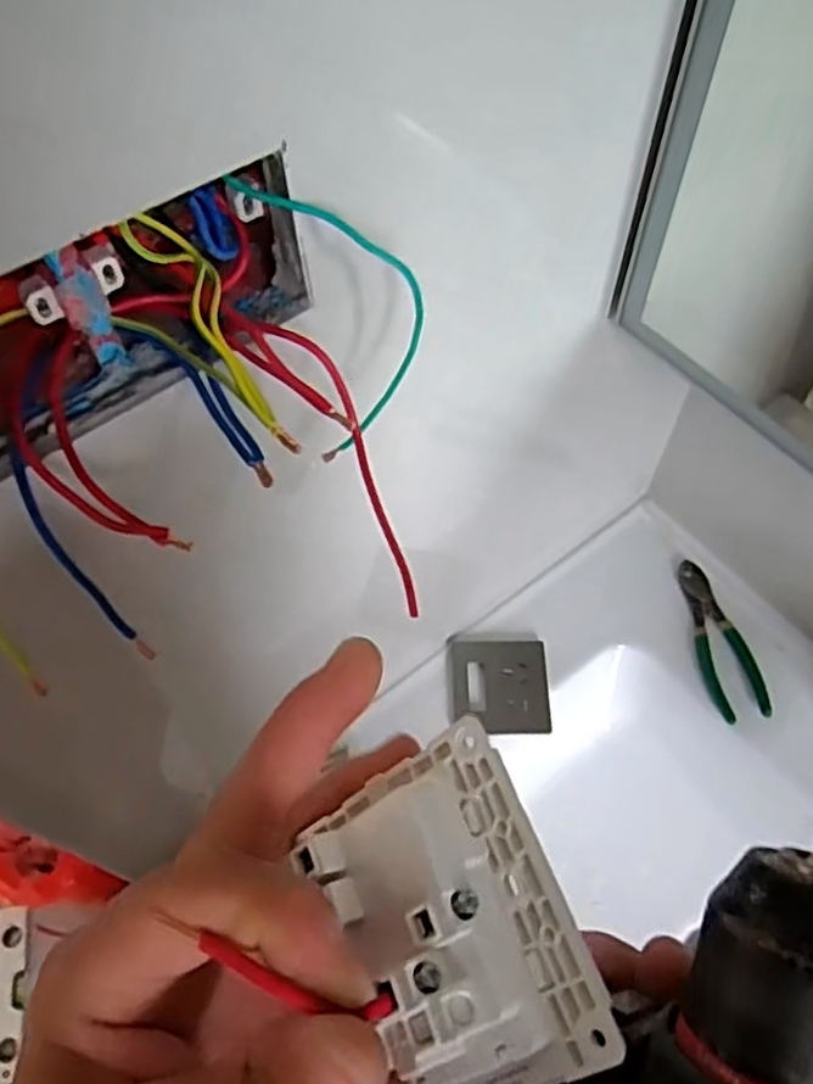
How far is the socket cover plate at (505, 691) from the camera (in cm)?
72.6
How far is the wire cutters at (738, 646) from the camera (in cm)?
73.8
